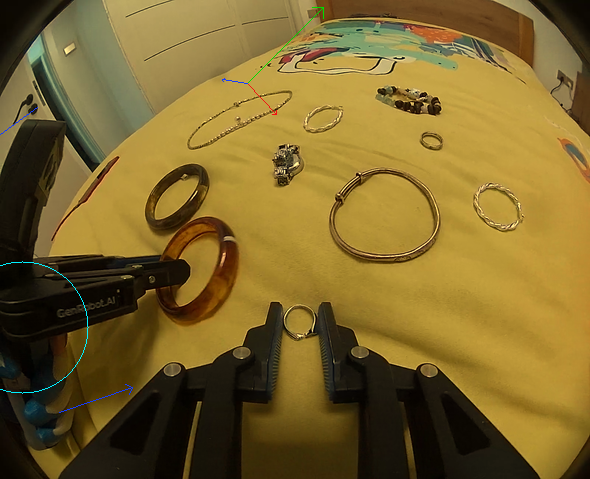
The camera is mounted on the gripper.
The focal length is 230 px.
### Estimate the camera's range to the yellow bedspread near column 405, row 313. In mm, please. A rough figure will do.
94 mm

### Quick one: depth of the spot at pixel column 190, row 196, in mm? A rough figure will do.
179 mm

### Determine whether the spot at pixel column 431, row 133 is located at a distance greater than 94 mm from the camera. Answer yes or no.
Yes

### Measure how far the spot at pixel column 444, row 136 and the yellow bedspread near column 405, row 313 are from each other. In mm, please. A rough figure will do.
158 mm

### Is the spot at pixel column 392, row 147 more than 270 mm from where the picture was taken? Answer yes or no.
No

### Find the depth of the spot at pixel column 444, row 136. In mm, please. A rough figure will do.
148 mm

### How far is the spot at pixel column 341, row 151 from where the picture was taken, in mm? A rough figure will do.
162 mm

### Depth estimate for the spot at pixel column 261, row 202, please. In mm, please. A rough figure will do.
154 mm

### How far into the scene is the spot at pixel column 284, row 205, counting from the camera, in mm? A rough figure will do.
146 mm

